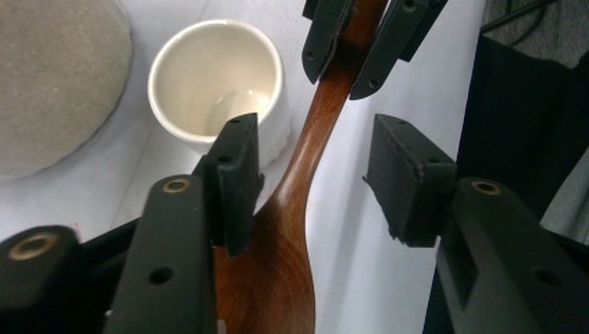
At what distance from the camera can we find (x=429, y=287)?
6.92 inches

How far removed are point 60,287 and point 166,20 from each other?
228 millimetres

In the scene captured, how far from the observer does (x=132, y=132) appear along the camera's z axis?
8.23 inches

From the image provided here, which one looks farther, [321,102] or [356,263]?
[356,263]

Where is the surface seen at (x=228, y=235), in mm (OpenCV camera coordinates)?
(-18, 19, 84)

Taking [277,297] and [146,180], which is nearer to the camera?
[277,297]

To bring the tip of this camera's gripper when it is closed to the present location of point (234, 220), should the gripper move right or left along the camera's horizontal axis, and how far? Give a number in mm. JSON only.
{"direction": "left", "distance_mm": 21}

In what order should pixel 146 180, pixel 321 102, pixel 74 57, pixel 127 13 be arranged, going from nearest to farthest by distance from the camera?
1. pixel 321 102
2. pixel 74 57
3. pixel 146 180
4. pixel 127 13

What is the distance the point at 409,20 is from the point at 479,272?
0.078 meters

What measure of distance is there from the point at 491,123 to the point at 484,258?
0.867 ft

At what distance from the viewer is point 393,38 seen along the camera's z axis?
10.1cm

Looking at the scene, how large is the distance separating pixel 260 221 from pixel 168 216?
32mm

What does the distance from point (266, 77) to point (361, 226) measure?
10.7 cm

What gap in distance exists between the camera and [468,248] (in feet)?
0.236

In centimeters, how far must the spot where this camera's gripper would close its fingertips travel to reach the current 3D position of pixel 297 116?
10.2

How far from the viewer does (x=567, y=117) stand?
269 mm

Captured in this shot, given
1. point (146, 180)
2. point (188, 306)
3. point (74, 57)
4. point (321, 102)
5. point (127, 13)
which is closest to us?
point (188, 306)

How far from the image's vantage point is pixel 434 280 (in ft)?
0.584

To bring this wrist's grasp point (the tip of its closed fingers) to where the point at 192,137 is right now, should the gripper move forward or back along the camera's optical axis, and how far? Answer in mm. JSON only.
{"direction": "forward", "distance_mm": 22}

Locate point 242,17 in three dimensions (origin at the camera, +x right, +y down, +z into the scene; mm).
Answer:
(-39, -113, 226)

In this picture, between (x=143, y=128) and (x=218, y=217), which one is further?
(x=143, y=128)

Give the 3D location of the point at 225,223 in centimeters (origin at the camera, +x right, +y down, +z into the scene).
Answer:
(-1.9, 1.5, 8.3)

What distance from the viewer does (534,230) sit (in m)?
0.063

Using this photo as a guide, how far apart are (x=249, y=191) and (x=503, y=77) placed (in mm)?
304

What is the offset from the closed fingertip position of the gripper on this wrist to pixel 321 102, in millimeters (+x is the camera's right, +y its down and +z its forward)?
(5, -20, 5)

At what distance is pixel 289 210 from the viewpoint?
0.097 meters

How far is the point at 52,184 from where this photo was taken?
0.203 m
